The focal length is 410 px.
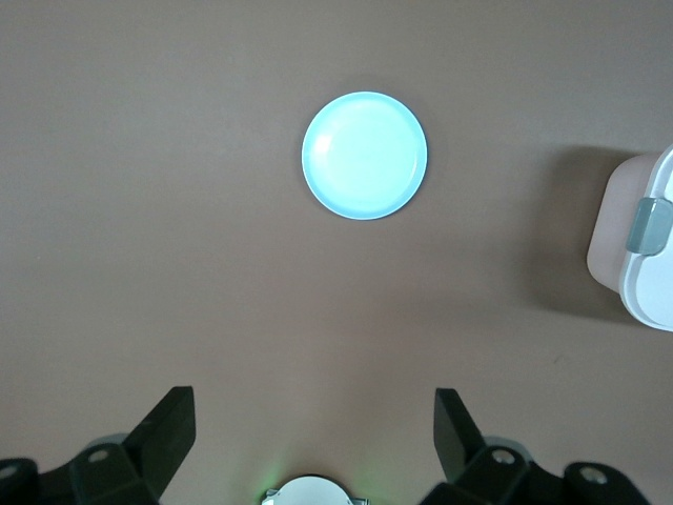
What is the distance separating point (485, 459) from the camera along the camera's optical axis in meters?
0.105

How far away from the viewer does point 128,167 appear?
2.125ft

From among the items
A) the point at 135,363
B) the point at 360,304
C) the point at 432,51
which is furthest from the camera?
the point at 135,363

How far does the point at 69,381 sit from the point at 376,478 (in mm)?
580

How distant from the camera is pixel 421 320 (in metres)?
0.664

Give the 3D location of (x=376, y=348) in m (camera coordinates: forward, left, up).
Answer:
(0.679, -0.062, -0.153)

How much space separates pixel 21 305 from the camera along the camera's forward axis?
0.706m

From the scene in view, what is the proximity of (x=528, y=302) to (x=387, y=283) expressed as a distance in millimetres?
226

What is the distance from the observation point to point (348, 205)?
0.629m

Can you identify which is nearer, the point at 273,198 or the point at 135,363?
the point at 273,198

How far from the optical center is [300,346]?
68.7 cm

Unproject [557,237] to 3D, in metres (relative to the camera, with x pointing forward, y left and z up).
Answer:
(0.624, -0.336, 0.030)

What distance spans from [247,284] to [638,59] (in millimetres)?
666

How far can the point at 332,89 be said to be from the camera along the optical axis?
0.605m

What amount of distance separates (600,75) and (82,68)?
2.532 ft

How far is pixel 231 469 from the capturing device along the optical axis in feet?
2.436

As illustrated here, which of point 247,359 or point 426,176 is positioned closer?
point 426,176

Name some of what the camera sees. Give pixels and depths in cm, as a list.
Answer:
- table [313, 417]: 71.0 cm
- box [646, 236]: 46.4 cm
